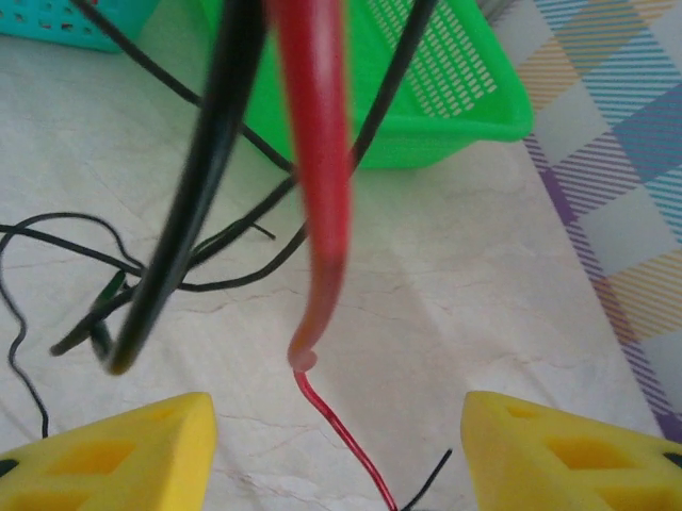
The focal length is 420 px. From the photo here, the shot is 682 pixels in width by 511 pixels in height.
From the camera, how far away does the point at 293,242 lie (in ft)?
0.926

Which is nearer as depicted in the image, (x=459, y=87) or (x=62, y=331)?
(x=62, y=331)

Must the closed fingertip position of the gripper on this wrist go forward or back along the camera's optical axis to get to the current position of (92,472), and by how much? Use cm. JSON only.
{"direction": "back", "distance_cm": 2.1}

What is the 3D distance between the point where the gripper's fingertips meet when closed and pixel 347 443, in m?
0.166

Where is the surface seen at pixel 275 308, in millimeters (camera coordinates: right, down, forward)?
(-37, 32, 259)

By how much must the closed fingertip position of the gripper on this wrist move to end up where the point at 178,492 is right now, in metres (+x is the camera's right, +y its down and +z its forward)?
(-0.029, 0.007, -0.019)

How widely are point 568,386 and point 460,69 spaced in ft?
1.026

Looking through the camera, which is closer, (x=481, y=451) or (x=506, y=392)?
(x=481, y=451)

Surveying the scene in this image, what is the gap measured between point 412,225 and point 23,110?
0.920 ft

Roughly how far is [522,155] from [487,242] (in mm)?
200

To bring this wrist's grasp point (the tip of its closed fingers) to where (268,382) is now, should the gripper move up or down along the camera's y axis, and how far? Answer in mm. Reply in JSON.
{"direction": "down", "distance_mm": 36}

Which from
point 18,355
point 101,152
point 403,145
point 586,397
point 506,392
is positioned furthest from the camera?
point 586,397

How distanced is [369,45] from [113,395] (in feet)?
1.344

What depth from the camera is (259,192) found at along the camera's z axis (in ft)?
0.955

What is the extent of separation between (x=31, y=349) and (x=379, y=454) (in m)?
0.193

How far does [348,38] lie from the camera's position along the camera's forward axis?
430mm

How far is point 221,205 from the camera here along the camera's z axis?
0.271 m

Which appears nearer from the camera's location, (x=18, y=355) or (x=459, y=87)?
(x=18, y=355)

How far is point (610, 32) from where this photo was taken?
0.547m

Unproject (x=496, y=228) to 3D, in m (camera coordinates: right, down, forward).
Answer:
(0.166, -0.030, 0.431)

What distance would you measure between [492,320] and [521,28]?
0.529 meters

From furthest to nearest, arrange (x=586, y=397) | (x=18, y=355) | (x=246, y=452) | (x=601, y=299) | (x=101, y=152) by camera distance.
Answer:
(x=601, y=299), (x=586, y=397), (x=101, y=152), (x=246, y=452), (x=18, y=355)

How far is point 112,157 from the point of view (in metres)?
0.246

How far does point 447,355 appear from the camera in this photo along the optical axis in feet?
1.042

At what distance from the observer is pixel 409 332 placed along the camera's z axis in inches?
12.11

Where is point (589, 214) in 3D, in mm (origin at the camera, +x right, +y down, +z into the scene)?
(348, -58, 567)

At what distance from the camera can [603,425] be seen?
0.072 metres
